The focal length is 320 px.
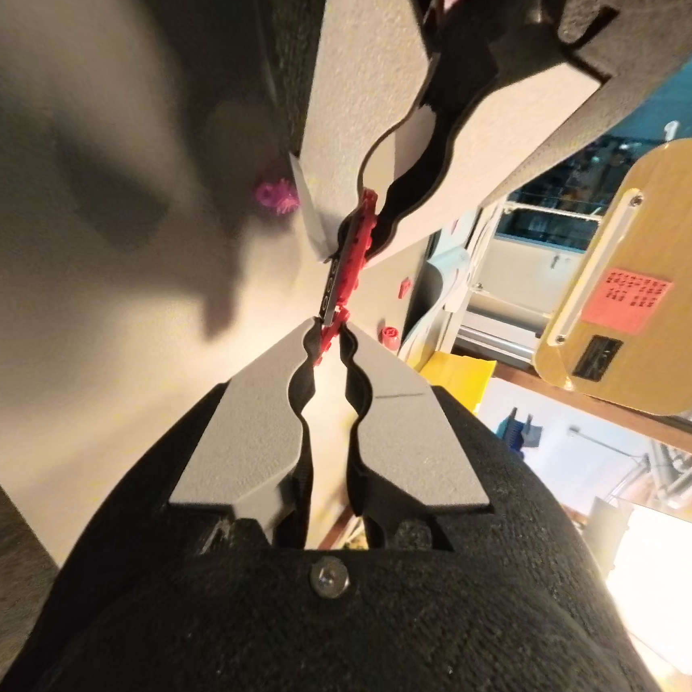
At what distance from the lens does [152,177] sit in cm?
9.0

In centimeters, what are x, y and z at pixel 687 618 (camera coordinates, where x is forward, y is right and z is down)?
(63.1, 64.3, 51.7)

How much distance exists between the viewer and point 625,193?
0.427m

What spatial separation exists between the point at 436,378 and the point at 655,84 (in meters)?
0.482

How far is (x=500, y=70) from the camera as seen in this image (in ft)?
0.254

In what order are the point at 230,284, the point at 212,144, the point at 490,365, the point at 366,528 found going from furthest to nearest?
the point at 490,365
the point at 366,528
the point at 230,284
the point at 212,144

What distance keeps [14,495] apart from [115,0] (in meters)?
0.129

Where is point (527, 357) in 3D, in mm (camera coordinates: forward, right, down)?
(4151, 2255, 158)

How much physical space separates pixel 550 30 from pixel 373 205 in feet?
0.202

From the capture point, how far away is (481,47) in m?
0.082

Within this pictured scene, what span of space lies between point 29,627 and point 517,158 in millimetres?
1385

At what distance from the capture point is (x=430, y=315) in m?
0.415

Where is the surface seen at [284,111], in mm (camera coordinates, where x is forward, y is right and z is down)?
(83, -16, -59)

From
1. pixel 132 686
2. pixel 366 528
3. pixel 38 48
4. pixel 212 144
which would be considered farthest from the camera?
pixel 366 528

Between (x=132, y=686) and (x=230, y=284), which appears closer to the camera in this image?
(x=132, y=686)

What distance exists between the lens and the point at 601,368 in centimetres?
51.1

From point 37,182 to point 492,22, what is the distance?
0.113m

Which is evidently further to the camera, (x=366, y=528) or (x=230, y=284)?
(x=366, y=528)

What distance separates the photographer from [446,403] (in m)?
0.090

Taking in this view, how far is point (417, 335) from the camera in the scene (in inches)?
17.47

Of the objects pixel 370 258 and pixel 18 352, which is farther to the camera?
pixel 370 258

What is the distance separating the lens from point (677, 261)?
0.447 m

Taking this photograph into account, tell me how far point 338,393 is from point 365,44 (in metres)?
0.232
